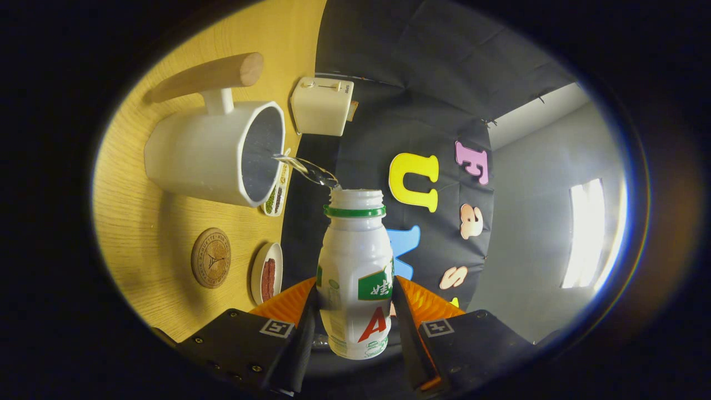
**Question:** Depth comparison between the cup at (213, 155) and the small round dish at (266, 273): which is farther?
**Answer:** small round dish

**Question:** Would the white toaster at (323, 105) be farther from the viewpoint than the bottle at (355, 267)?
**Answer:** yes

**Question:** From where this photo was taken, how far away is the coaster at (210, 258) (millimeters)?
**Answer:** 180

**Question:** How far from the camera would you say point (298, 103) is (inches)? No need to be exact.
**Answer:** 18

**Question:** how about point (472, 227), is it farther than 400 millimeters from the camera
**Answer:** yes

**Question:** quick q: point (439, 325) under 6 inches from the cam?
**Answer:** yes

